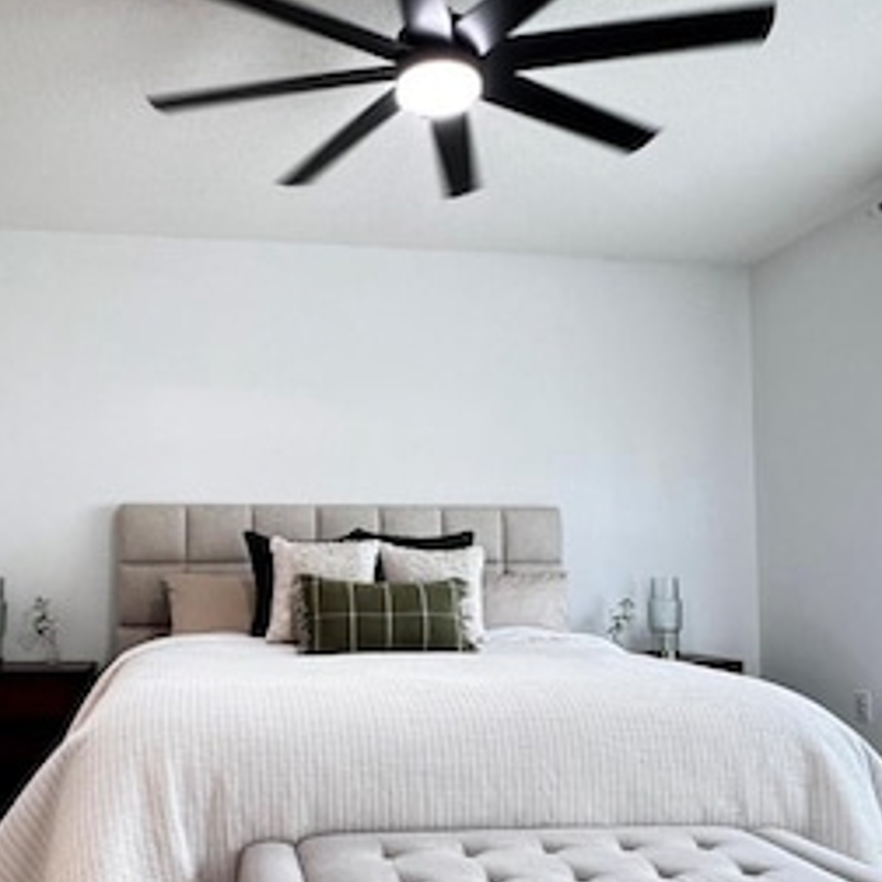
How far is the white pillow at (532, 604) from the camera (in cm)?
408.2
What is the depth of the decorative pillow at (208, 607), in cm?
394.8
